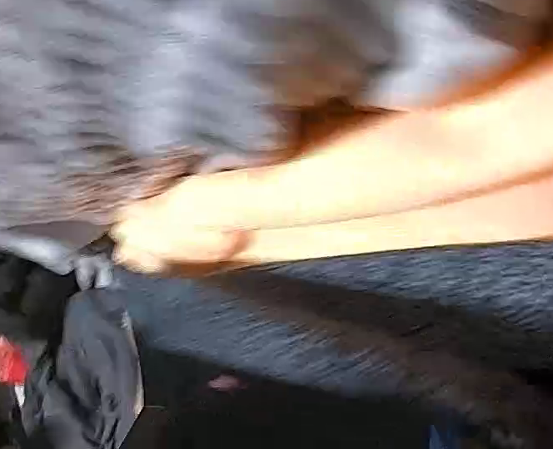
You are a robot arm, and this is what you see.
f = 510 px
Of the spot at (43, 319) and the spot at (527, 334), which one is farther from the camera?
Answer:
That's the spot at (43, 319).
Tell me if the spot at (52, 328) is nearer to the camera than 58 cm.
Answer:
No
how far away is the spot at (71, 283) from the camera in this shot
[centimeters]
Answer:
It's 75.0 cm away.
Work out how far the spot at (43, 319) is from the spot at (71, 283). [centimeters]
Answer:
It's about 7.6 cm.
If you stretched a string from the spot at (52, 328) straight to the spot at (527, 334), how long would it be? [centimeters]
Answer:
About 76.3 cm, straight-line.
